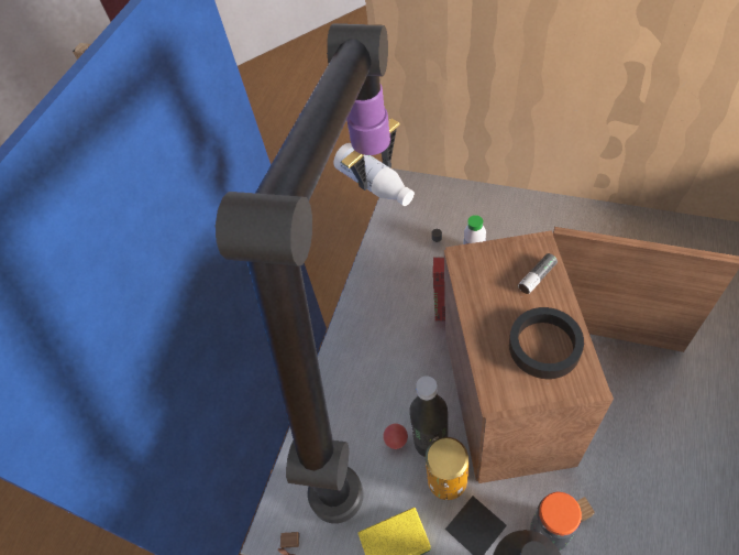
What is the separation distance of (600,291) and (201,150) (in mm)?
840

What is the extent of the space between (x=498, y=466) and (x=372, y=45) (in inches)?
25.74

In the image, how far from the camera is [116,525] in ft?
4.131

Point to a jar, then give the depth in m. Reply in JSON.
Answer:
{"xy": [556, 519], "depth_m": 0.862}

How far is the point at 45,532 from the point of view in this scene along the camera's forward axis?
6.595 ft

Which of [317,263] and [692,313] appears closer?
[692,313]

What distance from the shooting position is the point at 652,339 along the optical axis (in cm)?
110.2

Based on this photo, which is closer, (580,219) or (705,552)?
(705,552)

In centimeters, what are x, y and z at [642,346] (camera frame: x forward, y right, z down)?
(112.4, 51.1, 12.9)

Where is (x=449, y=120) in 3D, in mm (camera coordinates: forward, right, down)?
(1280, 167, -328)

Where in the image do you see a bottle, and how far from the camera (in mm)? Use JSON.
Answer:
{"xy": [428, 415], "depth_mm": 923}

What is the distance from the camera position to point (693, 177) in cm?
120.2

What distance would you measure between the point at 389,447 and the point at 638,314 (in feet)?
1.610

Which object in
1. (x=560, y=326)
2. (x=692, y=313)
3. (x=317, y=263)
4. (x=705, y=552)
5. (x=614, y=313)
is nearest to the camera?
(x=560, y=326)

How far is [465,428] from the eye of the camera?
1.063 metres

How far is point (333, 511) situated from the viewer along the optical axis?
99.0 cm

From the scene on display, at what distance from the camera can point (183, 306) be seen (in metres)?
1.343

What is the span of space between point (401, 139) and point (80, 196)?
0.667 meters

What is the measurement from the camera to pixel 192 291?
4.493 feet

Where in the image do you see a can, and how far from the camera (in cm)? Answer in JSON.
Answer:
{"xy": [447, 468], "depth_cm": 92.0}
